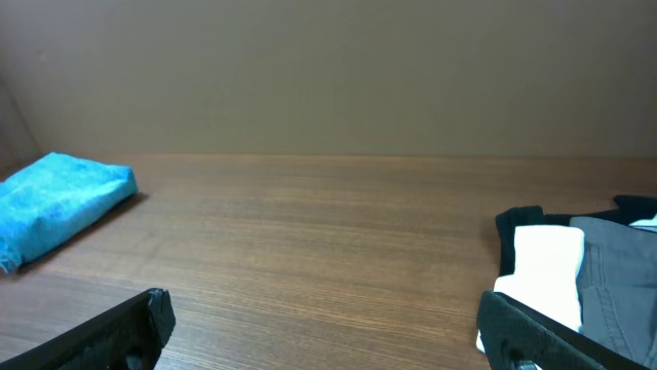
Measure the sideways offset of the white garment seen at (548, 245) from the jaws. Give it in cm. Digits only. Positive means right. 21.1
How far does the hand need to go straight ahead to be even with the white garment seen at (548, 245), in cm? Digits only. 19.1
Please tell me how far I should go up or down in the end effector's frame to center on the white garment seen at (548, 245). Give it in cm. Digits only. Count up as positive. -11.2
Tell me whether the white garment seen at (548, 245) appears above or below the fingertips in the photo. above
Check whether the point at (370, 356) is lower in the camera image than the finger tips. yes
